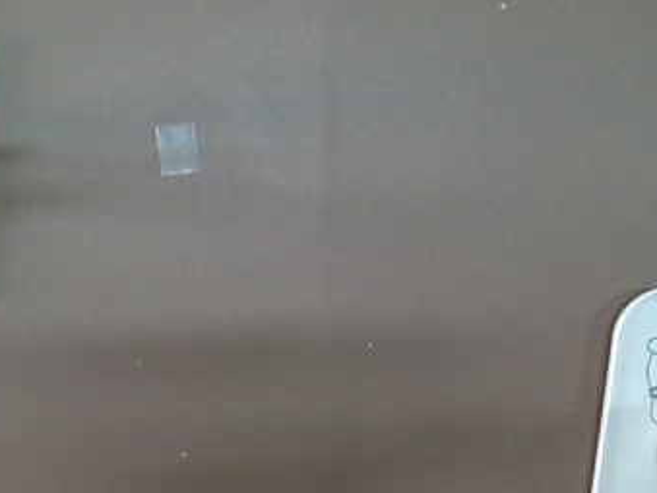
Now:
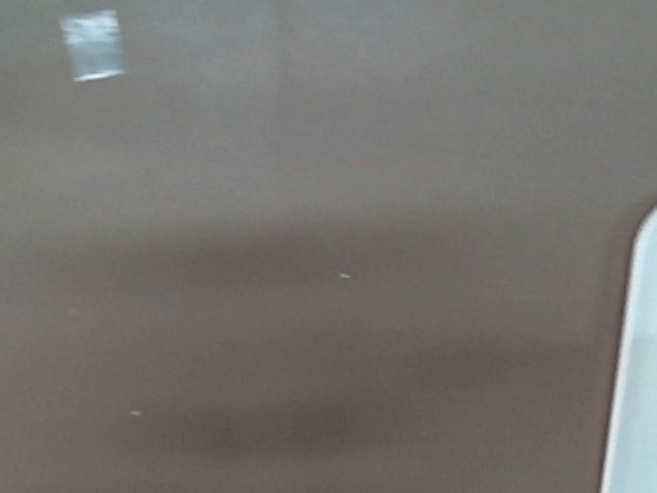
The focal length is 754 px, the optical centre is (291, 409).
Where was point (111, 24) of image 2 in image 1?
[192, 133]
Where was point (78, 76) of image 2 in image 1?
[163, 172]
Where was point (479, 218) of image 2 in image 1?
[484, 302]
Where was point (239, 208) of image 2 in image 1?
[286, 285]
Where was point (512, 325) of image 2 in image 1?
[510, 393]
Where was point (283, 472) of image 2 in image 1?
out of view
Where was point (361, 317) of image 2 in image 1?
[383, 380]
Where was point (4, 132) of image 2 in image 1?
[97, 213]
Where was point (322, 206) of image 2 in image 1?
[355, 286]
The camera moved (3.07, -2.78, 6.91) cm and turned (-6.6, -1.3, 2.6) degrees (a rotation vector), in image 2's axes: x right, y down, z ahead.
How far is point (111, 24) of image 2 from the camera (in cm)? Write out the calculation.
In image 1: (192, 133)
Lens distortion: small
Corrected for the turn = (192, 133) rotated by (6.6, 1.3, -2.6) degrees = (190, 35)
Disparity in x = 190 − 111 = 79 px
Pixels from centre = 190 − 291 = -101 px
Depth = (focal length × move right − pixels from centre × move ahead) / disparity = (754 × 3.07 − (-101) × 6.91) / 79 = (2314.78 − (-697.91)) / 79 = 3012.69 / 79 = 38.1 cm
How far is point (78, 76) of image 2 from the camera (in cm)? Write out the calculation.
In image 1: (163, 172)
Lens distortion: small
Corrected for the turn = (163, 172) rotated by (6.6, 1.3, -2.6) degrees = (162, 80)
Disparity in x = 162 − 78 = 84 px
Pixels from centre = 162 − 291 = -129 px
Depth = (focal length × move right − pixels from centre × move ahead) / disparity = (754 × 3.07 − (-129) × 6.91) / 84 = (2314.78 − (-891.39)) / 84 = 3206.17 / 84 = 38.2 cm
